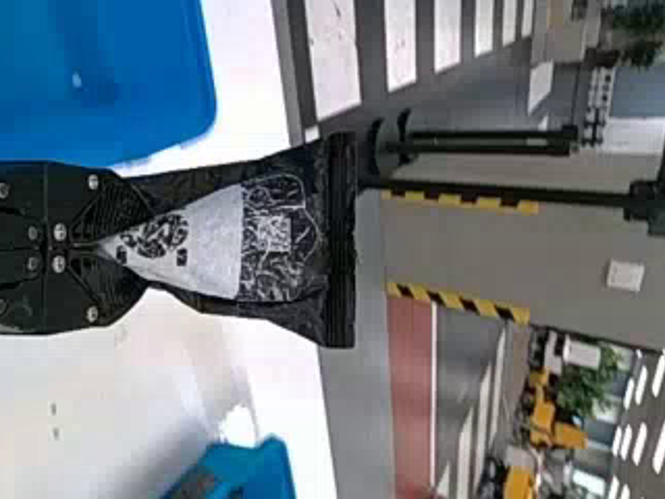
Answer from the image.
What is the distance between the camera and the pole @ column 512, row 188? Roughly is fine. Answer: 5 ft.
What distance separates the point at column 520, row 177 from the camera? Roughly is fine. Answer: 8 ft.
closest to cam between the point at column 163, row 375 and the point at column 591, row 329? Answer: The point at column 163, row 375.
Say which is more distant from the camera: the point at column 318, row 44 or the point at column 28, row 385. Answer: The point at column 318, row 44.
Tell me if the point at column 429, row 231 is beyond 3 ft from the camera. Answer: Yes.
